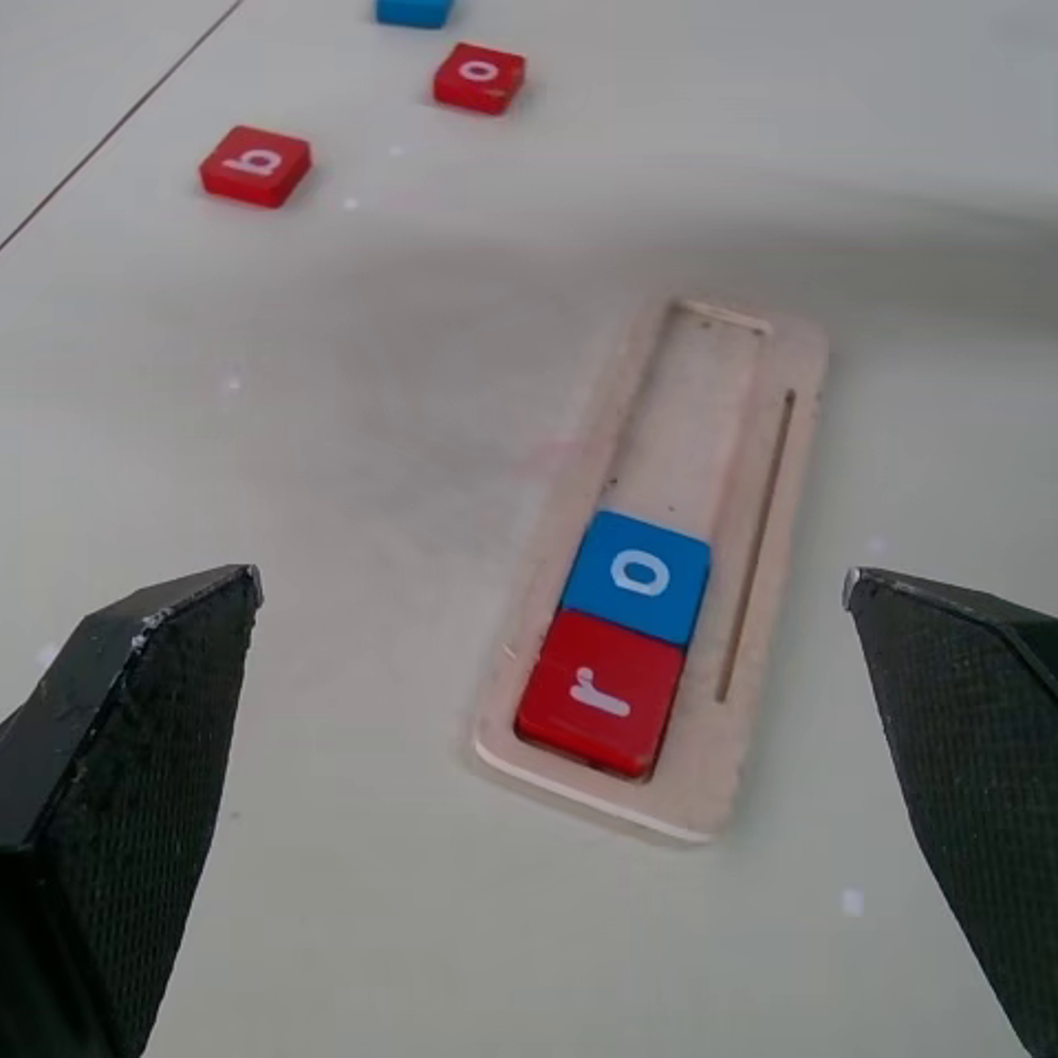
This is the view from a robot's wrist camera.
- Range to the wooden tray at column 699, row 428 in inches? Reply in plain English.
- Roughly 9.8 inches from the viewpoint.
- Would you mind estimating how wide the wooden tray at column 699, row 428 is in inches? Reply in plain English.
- About 2.5 inches.
